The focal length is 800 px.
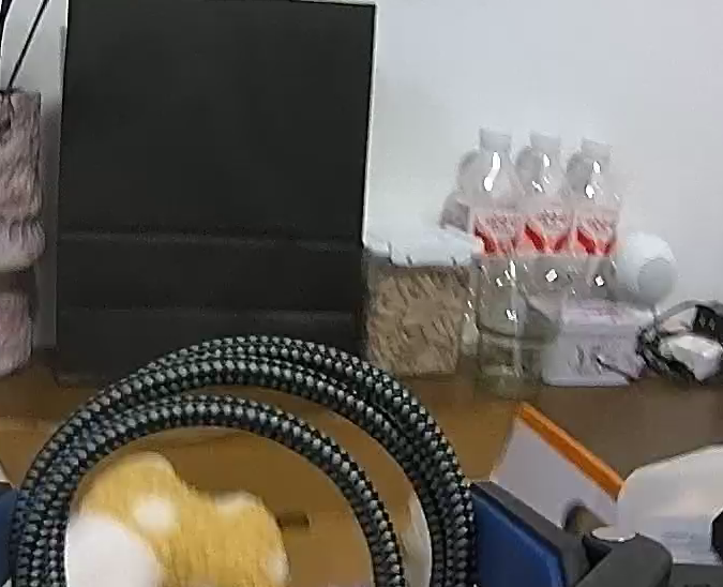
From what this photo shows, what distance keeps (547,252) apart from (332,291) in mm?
246

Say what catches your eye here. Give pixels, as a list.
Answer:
- coiled black braided cable [251,417]

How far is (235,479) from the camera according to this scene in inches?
17.42

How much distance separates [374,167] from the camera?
2.560 feet

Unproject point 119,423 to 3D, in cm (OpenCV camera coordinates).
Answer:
(-4.1, 2.2, 13.1)

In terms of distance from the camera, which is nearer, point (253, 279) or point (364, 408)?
point (364, 408)

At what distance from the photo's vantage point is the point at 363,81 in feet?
2.08

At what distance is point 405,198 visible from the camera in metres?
0.80

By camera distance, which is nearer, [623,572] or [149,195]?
[623,572]

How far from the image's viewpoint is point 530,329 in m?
0.74

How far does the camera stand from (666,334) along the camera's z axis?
0.87 metres

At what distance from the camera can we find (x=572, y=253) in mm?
806

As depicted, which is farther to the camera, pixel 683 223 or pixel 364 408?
pixel 683 223

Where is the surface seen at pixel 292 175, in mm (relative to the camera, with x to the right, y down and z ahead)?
(-55, -96, 646)

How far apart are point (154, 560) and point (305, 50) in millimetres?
429

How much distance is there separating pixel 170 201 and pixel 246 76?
0.388 feet

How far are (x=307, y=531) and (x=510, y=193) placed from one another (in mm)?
452

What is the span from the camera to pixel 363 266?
2.281 ft
